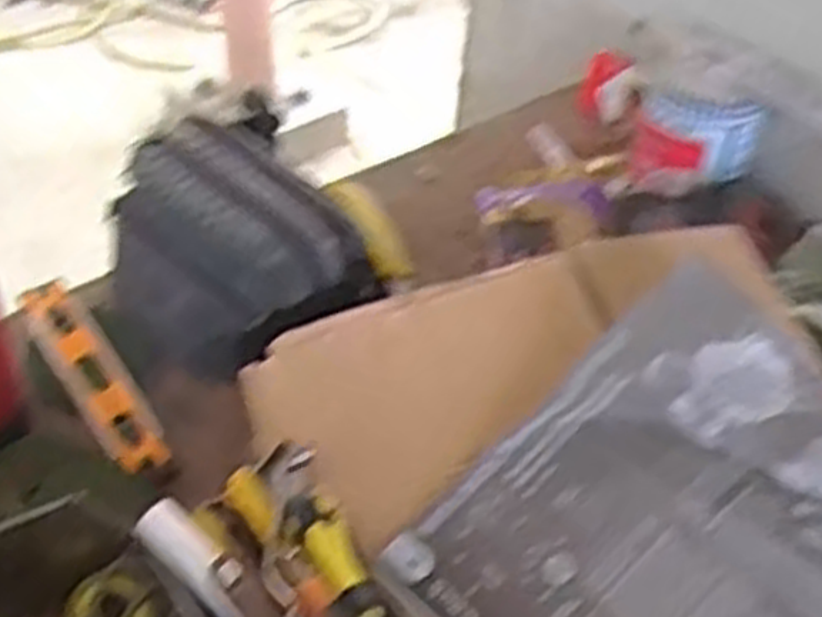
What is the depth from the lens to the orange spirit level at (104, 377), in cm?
90.2
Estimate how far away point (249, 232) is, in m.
0.86
